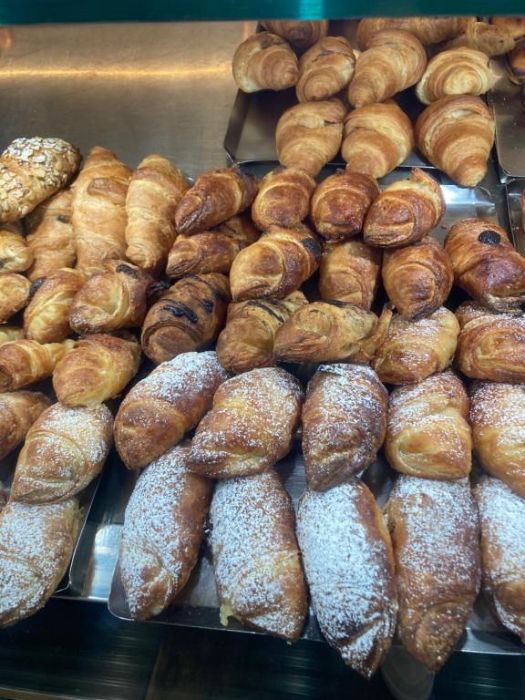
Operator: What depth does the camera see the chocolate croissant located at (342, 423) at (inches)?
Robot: Approximately 24.0 inches.
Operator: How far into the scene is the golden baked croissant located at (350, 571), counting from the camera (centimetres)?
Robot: Approximately 56.9 centimetres.
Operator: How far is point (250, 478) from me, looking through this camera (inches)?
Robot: 25.2 inches from the camera.
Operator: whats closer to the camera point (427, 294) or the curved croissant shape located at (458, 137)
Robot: Closer: point (427, 294)
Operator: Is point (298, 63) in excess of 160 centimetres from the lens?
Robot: No.
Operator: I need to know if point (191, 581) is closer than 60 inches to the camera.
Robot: Yes.
